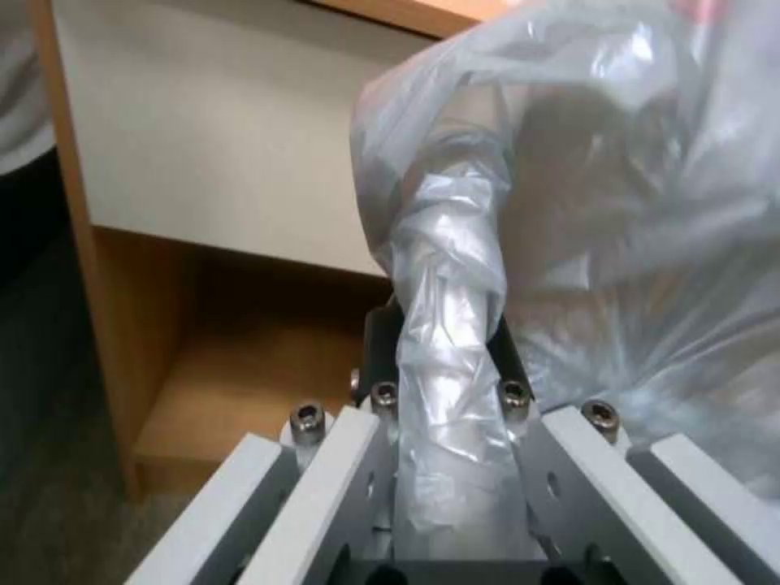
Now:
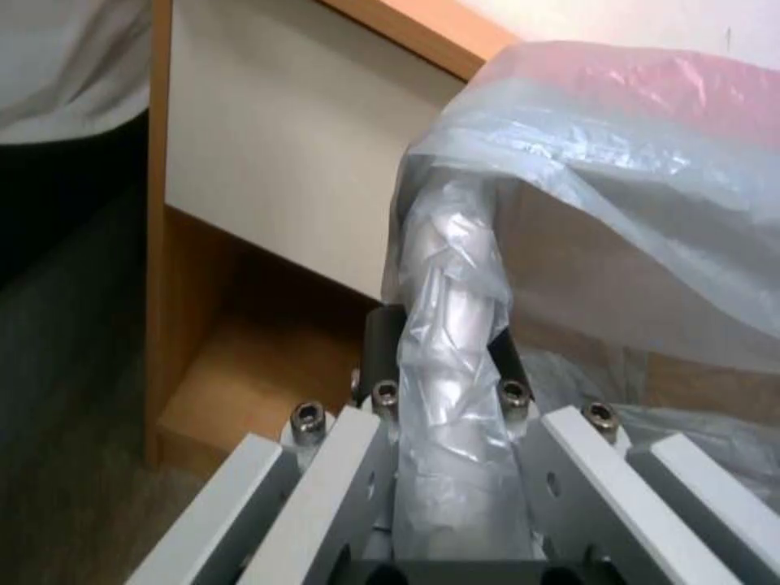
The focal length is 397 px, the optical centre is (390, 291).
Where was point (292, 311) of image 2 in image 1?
[261, 312]
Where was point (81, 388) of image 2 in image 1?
[55, 441]
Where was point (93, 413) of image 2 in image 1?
[69, 461]
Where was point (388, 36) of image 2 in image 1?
out of view
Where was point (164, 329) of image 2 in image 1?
[120, 355]
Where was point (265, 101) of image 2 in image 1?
[168, 92]
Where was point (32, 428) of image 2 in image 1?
[7, 492]
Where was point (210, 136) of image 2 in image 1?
[121, 143]
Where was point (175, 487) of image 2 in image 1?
[162, 512]
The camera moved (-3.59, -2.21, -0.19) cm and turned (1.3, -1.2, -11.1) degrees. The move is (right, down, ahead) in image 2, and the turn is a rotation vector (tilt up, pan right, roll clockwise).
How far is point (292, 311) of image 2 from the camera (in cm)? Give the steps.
In image 1: (261, 312)
Lens distortion: small
Without the rotation = (261, 312) rotated by (-1.3, 1.2, 11.1) degrees = (268, 297)
Parallax in x = 268 - 292 = -24 px
Pixels from centre = 268 - 390 = -122 px
Depth = (focal length * move right - pixels from centre * move ahead) / parallax = (397 * (-3.59) - (-122) * (-0.19)) / (-24) = (-1425.23 - 23.18) / (-24) = -1448.41 / (-24) = 60.4 cm
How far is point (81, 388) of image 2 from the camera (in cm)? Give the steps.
In image 1: (55, 441)
Lens distortion: small, but non-square pixels can throw off triangulation
Estimated depth ≈ 47.5 cm
